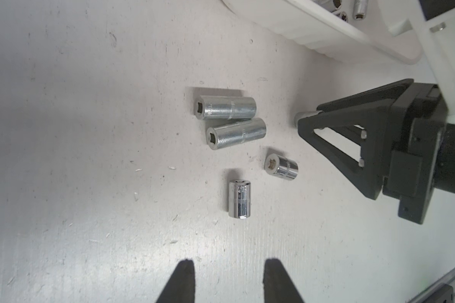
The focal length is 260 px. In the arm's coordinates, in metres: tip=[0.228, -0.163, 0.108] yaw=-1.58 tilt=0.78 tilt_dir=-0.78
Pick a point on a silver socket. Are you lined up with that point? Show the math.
Silver socket: at (237, 133)
Going straight down, the gripper lands at: (133, 204)
Error right in the picture ≈ 0.074 m
Error up in the picture ≈ 0.044 m
Picture right, in the arm's axes = (cos(yaw), sin(yaw)) = (cos(-1.58), sin(-1.58)) = (-0.009, -1.000)
Picture up, in the arm's axes = (-sin(yaw), cos(yaw)) = (1.000, -0.009)
Move = error right * picture right + error up * picture up = 0.074 * (-0.009, -1.000) + 0.044 * (1.000, -0.009) = (0.043, -0.074) m
Target = tip + move = (0.228, -0.163) + (0.043, -0.074) = (0.271, -0.237) m
Length of the move = sqrt(0.043^2 + (-0.074)^2) = 0.086 m
Lined up (within 0.02 m)? 0.086 >= 0.02, so no
